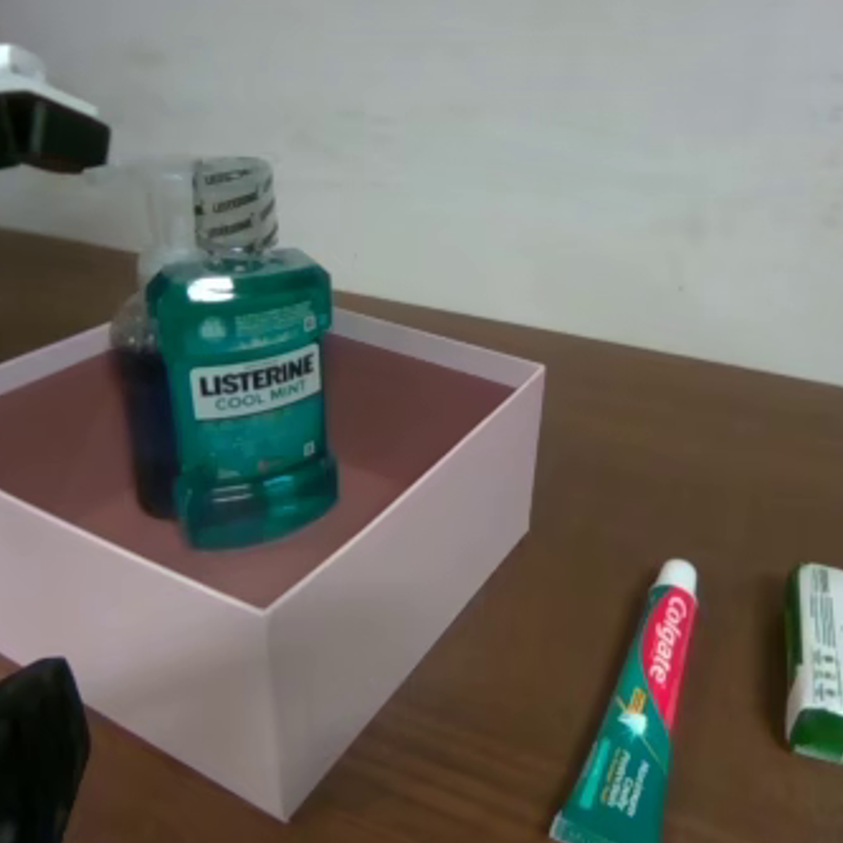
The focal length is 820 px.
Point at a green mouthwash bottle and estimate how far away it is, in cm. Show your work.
Location: (241, 305)
Edge pixels: (221, 160), (272, 539)
Size in pixels = sqrt((272 - 221)^2 + (539 - 160)^2) = 382 px
Real size: about 16.9 cm
Depth = focal length * real size / size in pixels = 820 * 16.9 / 382 = 36.3 cm
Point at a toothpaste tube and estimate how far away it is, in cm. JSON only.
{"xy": [613, 818], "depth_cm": 26.4}
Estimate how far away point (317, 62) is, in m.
0.620
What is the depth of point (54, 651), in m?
0.296
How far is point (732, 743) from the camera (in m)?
0.307
